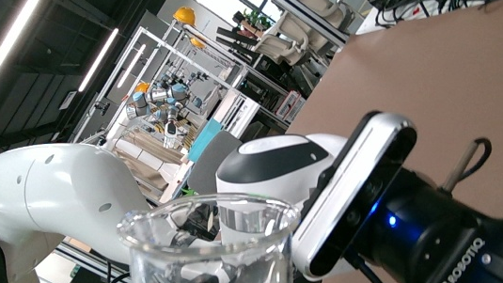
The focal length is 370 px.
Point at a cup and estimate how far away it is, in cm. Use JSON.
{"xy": [212, 265], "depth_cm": 9.0}
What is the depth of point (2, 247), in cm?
43.8
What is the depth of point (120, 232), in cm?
10.2
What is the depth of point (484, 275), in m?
0.20
